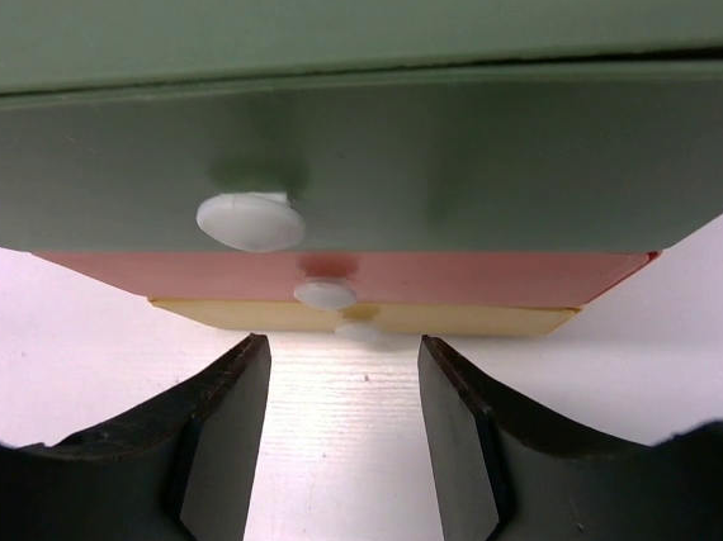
distance camera to the white knob located at <250, 221> = 93 mm.
the spot at <535, 20> range from camera = 62 mm.
farther one between the spot at <112, 250> and the spot at <201, 5> = The spot at <112, 250>.
direct distance the spot at <137, 171>–the white knob located at <250, 221> = 23 mm.
sensor-to-spot at <612, 39> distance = 60 mm.
range the spot at <535, 20> to the spot at <589, 81> = 10 mm.
